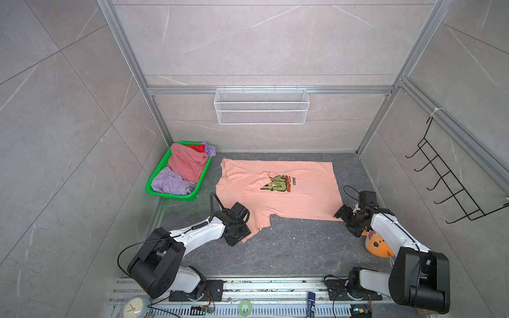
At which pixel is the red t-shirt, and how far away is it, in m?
(201, 148), 1.077 m
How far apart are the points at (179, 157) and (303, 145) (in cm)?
75.1
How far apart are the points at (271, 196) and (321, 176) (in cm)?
32.8
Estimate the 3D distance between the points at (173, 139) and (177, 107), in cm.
24.2
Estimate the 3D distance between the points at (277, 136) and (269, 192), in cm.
35.4
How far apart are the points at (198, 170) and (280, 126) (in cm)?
51.9
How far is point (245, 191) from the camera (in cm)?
104.1
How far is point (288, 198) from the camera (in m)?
1.015
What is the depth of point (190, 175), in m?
1.057
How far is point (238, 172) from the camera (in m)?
1.132
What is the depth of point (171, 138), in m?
1.162
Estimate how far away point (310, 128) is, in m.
1.123
